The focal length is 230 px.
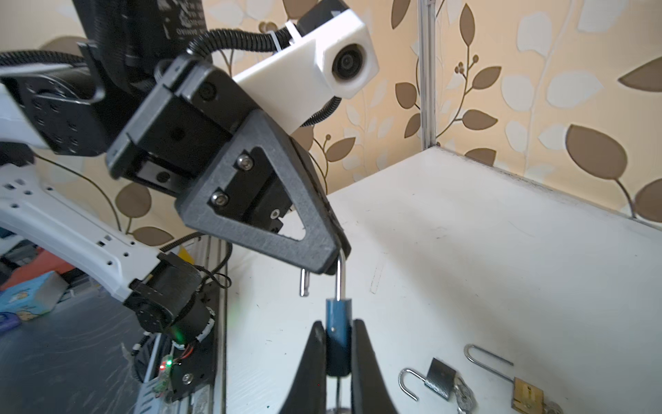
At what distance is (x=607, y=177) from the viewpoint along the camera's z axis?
1.428ft

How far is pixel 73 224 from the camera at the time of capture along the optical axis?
296mm

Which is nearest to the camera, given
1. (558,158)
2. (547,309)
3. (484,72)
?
(547,309)

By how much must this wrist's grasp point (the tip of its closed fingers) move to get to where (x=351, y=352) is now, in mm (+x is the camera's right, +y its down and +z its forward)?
(5, -2, -15)

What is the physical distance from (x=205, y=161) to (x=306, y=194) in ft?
0.195

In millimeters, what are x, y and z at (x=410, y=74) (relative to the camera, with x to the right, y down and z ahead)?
(221, -371, 724)

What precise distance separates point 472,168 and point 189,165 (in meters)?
0.681

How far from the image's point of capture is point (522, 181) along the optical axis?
54.3 centimetres

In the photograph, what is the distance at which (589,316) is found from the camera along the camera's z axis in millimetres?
305

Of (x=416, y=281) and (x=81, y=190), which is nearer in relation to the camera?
(x=416, y=281)

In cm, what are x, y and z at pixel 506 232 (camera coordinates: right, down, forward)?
(31.7, 5.5, 44.2)

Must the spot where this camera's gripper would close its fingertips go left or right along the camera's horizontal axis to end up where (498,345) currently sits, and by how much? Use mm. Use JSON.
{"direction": "right", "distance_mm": 208}

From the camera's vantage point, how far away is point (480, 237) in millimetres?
446

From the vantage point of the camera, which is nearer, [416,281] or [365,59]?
[365,59]

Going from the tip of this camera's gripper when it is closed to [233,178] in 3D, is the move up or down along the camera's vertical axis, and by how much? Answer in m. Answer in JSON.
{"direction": "up", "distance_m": 0.061}

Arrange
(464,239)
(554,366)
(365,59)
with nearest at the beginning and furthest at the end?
(365,59) < (554,366) < (464,239)

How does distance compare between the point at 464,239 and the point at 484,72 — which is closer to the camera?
the point at 464,239

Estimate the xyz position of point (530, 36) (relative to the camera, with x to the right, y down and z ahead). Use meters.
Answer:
(0.383, -0.310, 0.466)

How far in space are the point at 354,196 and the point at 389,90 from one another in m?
0.334

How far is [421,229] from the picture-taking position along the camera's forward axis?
49.6 cm

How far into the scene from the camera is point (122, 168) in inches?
4.04

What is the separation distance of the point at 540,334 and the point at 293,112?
1.289 feet

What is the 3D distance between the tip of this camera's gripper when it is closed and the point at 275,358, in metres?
0.329

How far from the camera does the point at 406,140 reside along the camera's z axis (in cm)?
82.1

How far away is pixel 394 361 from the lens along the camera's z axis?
0.316 metres

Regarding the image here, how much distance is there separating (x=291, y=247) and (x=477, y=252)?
1.399ft

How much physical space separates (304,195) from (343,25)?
0.294 feet
